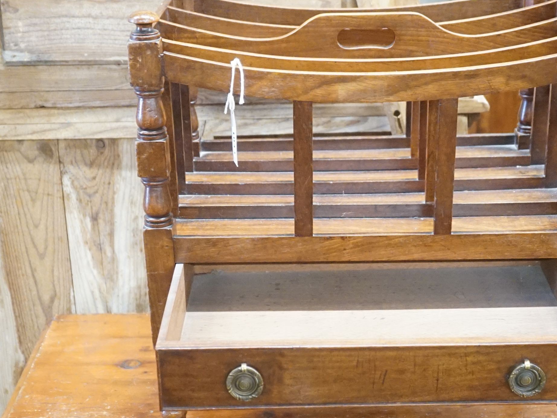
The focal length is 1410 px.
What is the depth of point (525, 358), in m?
1.39
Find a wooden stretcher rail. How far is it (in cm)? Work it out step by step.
Position in the image: (305, 14)
Opposite edges: (196, 11), (523, 6)
Size in the image = √((523 - 196)² + (11 - 6)²) = 327 px
Real size ≈ 38.3 cm
Distance = focal length · real size / size in the image = 1410 · 38.3 / 327 = 165.1 cm
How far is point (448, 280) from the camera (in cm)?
163.9
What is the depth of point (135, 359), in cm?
172.7
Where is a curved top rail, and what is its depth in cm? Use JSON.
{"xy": [380, 80], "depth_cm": 141.5}
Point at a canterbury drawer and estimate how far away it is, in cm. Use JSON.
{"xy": [381, 335], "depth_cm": 151.4}
